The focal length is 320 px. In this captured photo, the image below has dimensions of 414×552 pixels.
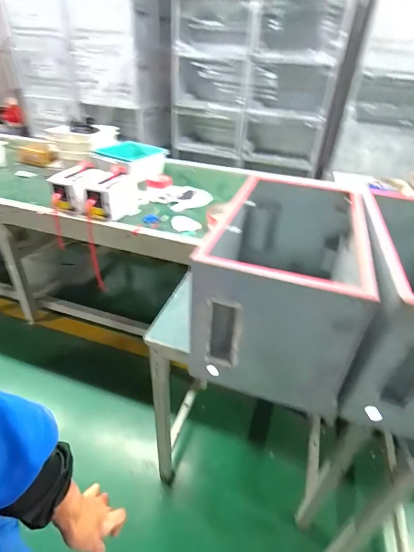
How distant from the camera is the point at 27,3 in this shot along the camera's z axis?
2043 millimetres

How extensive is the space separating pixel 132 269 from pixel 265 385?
6.500 feet

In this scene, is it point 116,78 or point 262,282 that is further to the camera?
point 116,78

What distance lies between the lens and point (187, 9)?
1.745 meters

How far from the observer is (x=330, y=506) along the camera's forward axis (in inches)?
43.03

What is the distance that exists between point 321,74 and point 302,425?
186.3cm

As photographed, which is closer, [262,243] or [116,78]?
[262,243]

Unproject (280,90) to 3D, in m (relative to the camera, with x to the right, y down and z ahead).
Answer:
(0.442, -1.117, 1.911)

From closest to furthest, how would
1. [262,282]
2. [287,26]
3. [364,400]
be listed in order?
[262,282] < [364,400] < [287,26]

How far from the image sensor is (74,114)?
7.964ft

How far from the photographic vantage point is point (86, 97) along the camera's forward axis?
2261 millimetres

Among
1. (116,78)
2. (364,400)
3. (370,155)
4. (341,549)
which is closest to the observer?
(364,400)

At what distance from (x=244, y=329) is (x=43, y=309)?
154.3 centimetres

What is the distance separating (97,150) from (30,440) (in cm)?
163.8

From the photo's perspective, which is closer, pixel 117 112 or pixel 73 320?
pixel 73 320

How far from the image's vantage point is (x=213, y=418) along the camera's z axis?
1.395m

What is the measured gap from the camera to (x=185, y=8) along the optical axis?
1.747 metres

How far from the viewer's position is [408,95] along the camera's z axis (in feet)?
5.449

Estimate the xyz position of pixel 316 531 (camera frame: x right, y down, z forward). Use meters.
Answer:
(0.366, 0.859, 1.064)

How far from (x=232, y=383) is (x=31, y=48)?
2.660 m

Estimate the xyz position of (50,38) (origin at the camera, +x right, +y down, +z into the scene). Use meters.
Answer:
(-1.019, -1.549, 2.066)

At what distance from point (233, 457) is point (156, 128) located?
224.2cm

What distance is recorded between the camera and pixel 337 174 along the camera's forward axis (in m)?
1.646
